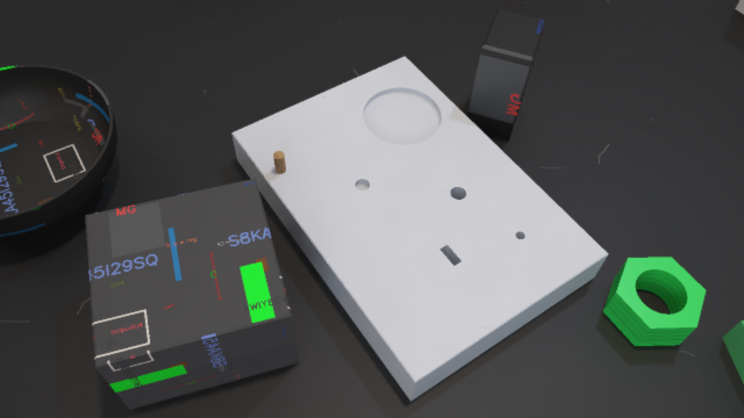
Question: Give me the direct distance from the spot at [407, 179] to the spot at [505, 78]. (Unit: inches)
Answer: 2.6in.

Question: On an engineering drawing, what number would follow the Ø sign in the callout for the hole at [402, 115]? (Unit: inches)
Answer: 1.5in.

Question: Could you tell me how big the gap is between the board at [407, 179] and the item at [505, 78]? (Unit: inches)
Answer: 0.3in.

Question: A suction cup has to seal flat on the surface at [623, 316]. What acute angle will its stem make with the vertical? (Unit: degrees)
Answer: 90°.

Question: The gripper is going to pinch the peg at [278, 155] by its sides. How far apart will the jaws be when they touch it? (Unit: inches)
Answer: 0.2in.

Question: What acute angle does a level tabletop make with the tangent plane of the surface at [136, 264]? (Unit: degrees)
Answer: 0°.

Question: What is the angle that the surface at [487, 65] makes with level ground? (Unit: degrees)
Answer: 90°.

